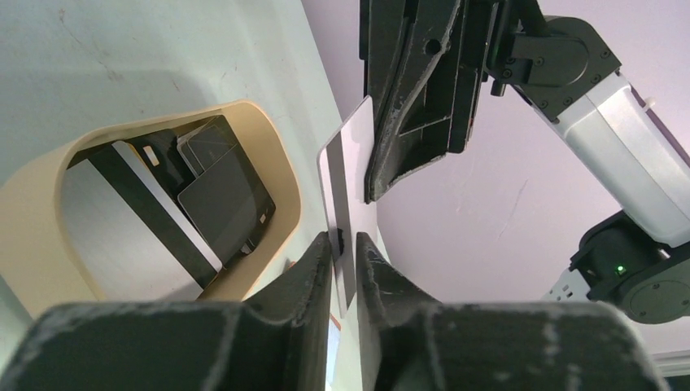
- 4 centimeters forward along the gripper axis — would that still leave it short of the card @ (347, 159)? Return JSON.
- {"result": false}
